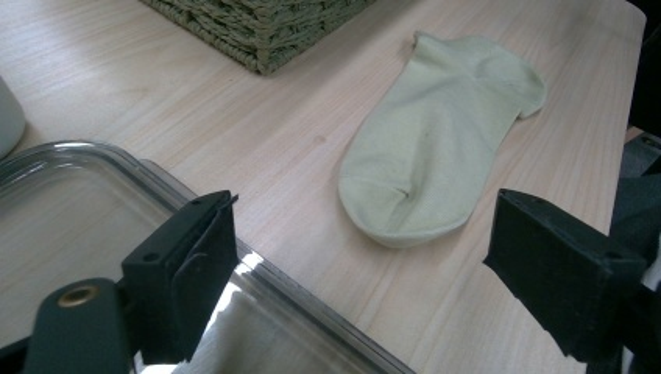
distance between the surface at (195, 58) and the surface at (527, 159)	20.2 cm
estimated 3D distance, the surface at (399, 153) to the surface at (474, 45)	13.4 cm
the surface at (169, 318) depth value	6.4 cm
est. distance the surface at (84, 214) to the surface at (169, 318)	9.6 cm
the surface at (527, 159) distance to camera	19.8 cm
